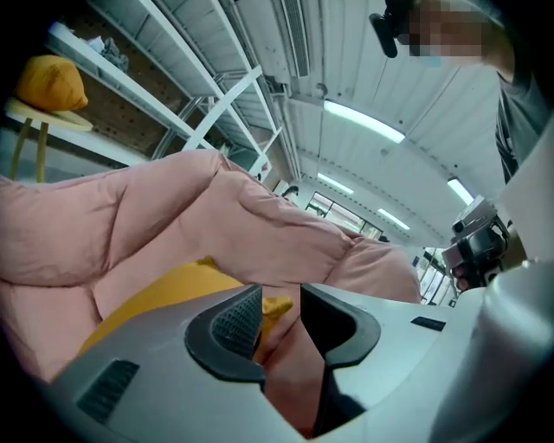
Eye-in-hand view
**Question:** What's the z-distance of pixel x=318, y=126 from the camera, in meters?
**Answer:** 2.519m.

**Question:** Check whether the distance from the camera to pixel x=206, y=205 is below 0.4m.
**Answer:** Yes.

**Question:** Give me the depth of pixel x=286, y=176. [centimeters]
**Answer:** 515.4cm.

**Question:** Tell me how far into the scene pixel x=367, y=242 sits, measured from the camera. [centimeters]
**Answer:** 24.3cm.

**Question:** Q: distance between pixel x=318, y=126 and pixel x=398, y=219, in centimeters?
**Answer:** 350.2cm.

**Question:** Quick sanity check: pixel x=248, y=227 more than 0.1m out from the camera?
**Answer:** Yes.

